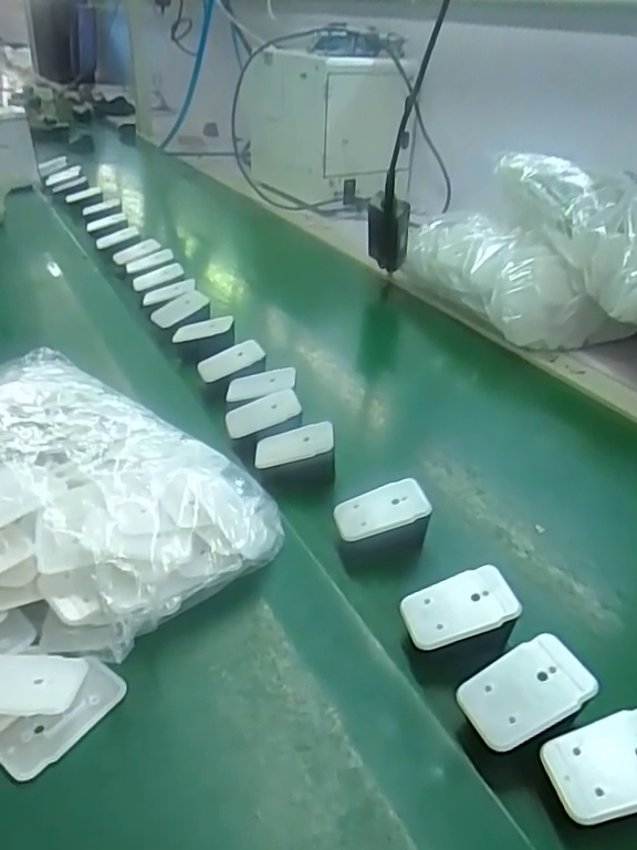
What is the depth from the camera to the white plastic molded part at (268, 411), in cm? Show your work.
Edges: (227, 428), (299, 400)
Physical size across the line of sight ≈ 7.0 cm
Apparent size = √((299 − 227)² + (428 − 400)²) = 77 px
Focal length ≈ 640 px
Depth = focal length × physical size / apparent size = 640 × 7.0 / 77 = 58.2 cm
